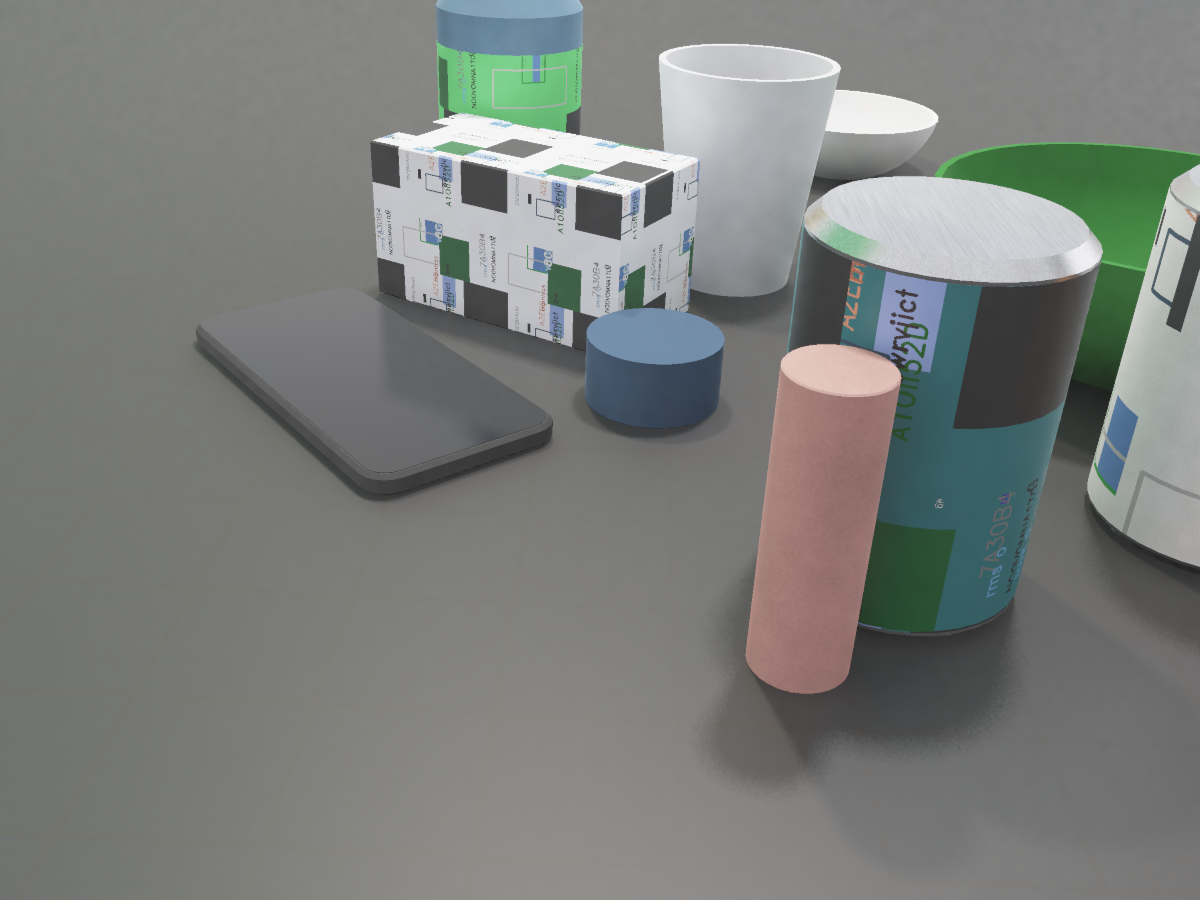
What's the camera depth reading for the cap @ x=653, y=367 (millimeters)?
413 millimetres
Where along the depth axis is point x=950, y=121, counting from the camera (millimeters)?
847 millimetres
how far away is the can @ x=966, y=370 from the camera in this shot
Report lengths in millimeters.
280 millimetres
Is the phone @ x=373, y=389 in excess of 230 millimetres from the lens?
yes
